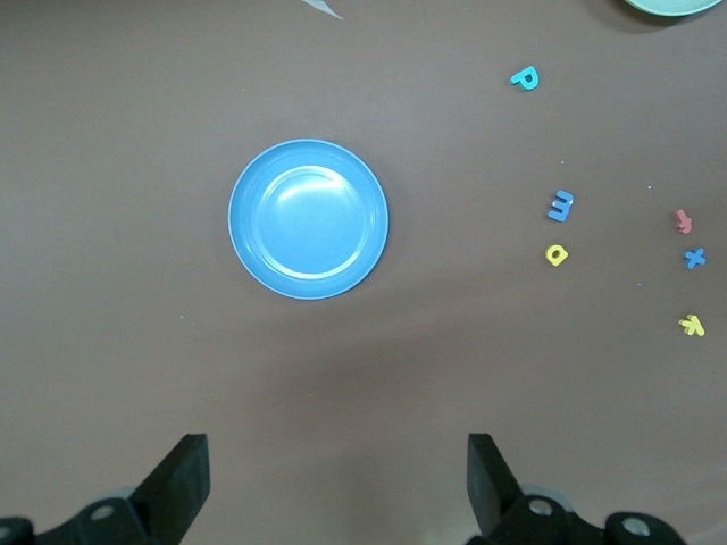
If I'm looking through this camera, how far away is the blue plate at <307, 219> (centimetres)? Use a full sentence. The blue plate at <307, 219> lies at roughly 56.3 centimetres from the camera.
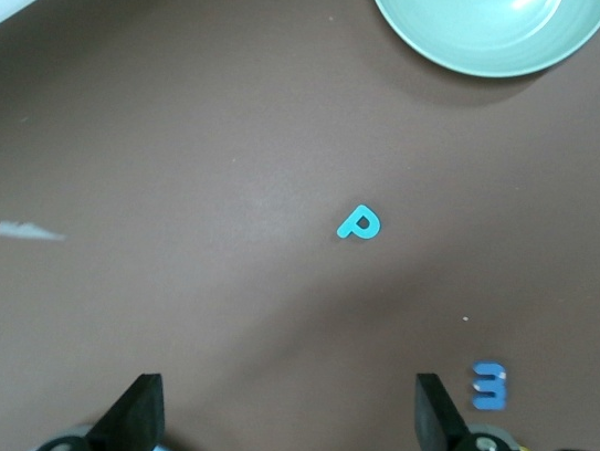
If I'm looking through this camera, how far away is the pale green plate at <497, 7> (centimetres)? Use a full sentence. The pale green plate at <497, 7> lies at roughly 33.5 centimetres from the camera.
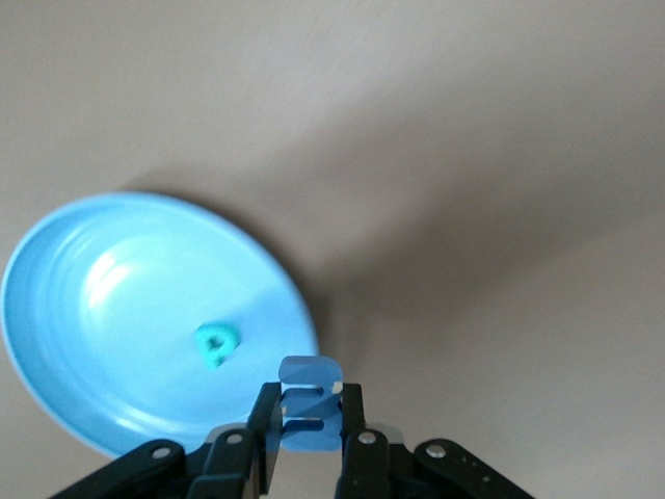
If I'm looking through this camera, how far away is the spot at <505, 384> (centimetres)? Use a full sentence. The spot at <505, 384> lies at roughly 25.9 centimetres from the camera.
